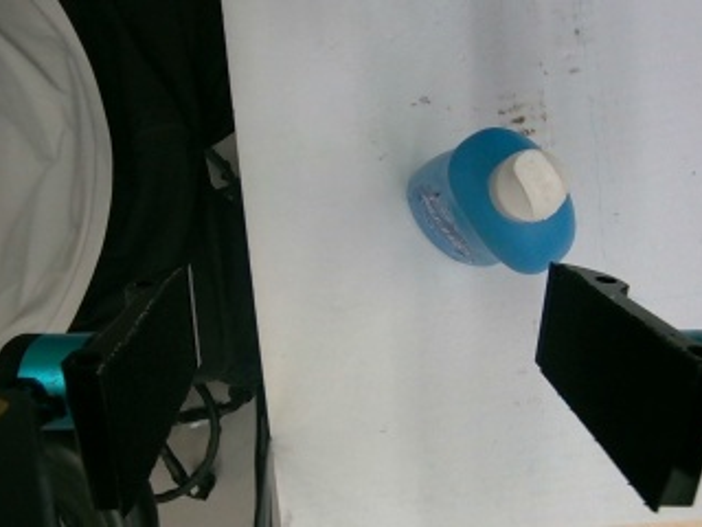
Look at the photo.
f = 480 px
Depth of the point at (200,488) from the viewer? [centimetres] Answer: Approximately 113.5cm
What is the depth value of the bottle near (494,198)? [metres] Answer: Approximately 0.231m
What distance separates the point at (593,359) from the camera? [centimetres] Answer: Approximately 9.2cm
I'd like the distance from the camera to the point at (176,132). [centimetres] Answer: Approximately 41.1cm
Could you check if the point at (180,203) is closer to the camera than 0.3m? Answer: No
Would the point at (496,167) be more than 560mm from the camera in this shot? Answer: No
